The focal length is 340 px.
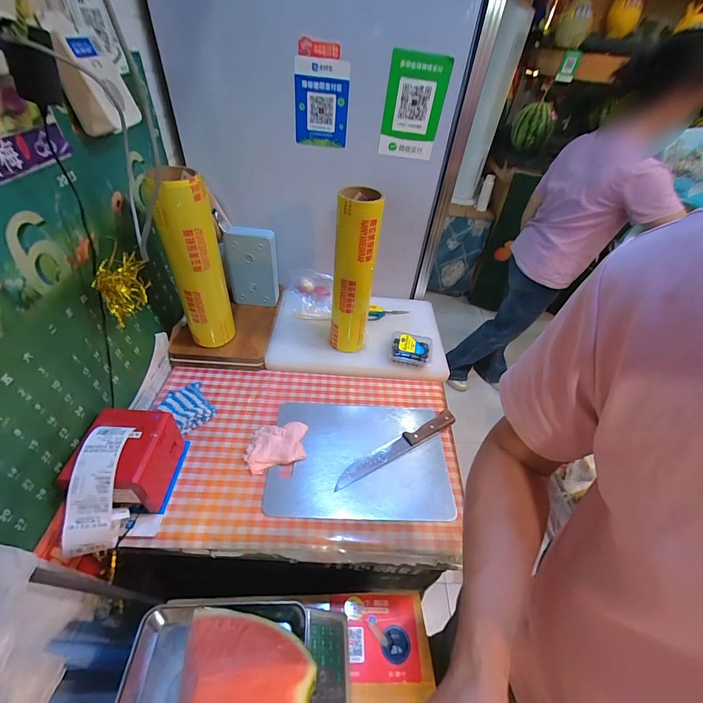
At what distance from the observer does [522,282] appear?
144.0 cm

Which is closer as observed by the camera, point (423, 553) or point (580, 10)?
point (423, 553)

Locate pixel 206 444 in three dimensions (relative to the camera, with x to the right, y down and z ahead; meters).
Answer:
(-0.283, 0.183, 0.662)

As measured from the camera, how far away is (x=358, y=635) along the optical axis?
0.605 meters

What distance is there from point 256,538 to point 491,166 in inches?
104.95

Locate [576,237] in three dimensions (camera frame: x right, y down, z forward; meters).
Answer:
(0.840, -0.427, 1.263)

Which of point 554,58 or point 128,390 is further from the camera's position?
point 554,58

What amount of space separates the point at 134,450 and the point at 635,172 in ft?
5.106

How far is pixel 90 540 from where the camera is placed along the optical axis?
0.470 metres

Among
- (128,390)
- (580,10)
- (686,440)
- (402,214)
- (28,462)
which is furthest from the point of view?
(580,10)

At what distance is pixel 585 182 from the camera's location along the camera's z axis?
118.5 cm

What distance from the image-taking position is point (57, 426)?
48.8 centimetres

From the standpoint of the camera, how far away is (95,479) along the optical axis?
473mm

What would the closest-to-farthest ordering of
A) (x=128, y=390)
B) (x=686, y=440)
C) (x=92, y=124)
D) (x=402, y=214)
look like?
1. (x=686, y=440)
2. (x=92, y=124)
3. (x=128, y=390)
4. (x=402, y=214)

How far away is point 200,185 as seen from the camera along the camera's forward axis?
60.5 centimetres

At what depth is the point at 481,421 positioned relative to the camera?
1.774 m

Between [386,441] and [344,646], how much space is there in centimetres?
34.9

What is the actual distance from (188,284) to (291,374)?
29.6 centimetres

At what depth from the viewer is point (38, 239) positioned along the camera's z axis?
0.461 metres

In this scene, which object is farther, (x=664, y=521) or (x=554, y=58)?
(x=554, y=58)

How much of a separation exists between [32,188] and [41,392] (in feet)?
0.899

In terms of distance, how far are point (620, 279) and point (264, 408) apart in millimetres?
655

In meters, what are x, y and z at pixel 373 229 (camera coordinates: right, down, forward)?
(0.043, -0.237, 0.655)
